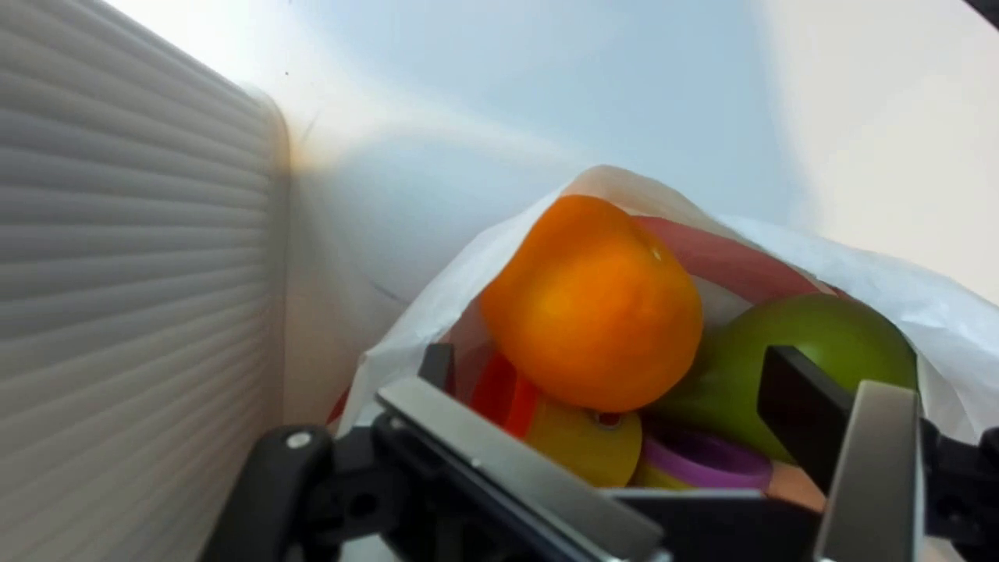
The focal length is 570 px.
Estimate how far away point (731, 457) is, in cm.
21.1
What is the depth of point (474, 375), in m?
0.24
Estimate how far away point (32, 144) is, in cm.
9.7
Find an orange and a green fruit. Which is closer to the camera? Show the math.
Orange: at (591, 301), depth ≈ 16.6 cm
Green fruit: at (844, 336), depth ≈ 19.1 cm
Depths: 16.6 < 19.1
Closer: orange
